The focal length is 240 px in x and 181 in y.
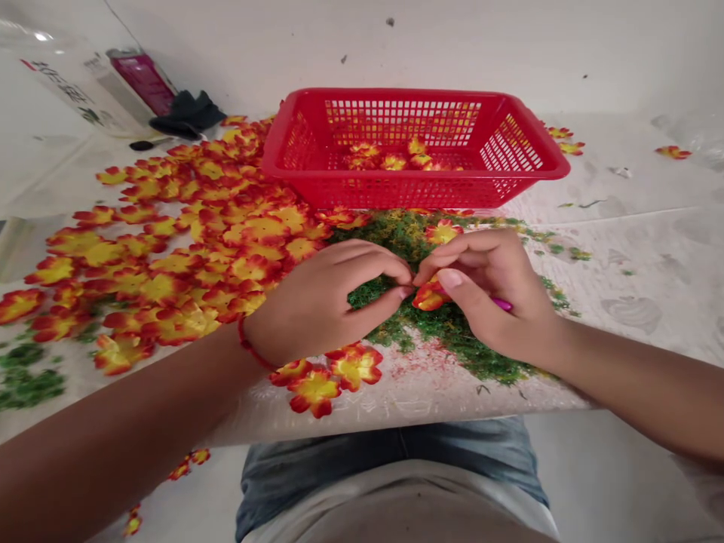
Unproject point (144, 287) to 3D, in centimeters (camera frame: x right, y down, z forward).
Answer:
(-23.6, 2.3, 28.0)

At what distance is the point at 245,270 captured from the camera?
0.881 feet

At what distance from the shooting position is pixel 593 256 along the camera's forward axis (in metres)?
0.294

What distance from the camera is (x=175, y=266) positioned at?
299 millimetres

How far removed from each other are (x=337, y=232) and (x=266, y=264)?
0.100m

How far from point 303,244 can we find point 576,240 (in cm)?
37.2

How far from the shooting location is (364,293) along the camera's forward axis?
7.66 inches

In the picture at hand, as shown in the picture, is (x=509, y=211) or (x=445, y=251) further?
(x=509, y=211)

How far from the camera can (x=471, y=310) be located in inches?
6.07

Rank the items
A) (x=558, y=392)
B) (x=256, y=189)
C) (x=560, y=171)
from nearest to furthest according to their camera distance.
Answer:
(x=558, y=392) < (x=560, y=171) < (x=256, y=189)

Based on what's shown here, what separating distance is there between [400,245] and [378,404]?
0.733 feet

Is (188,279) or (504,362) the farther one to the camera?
(188,279)

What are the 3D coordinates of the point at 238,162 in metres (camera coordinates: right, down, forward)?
(-0.196, -0.235, 0.398)

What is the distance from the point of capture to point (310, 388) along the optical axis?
0.232 m

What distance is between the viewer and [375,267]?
0.174 metres

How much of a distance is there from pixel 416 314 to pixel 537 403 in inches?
6.17

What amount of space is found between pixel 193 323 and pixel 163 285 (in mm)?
65

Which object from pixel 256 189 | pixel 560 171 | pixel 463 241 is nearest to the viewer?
pixel 463 241

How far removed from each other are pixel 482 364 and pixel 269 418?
0.211m

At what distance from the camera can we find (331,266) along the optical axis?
168 millimetres

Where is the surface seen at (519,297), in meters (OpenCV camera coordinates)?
(0.103, 0.023, 0.147)

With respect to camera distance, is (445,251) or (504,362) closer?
(445,251)

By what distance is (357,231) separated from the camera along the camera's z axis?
305mm
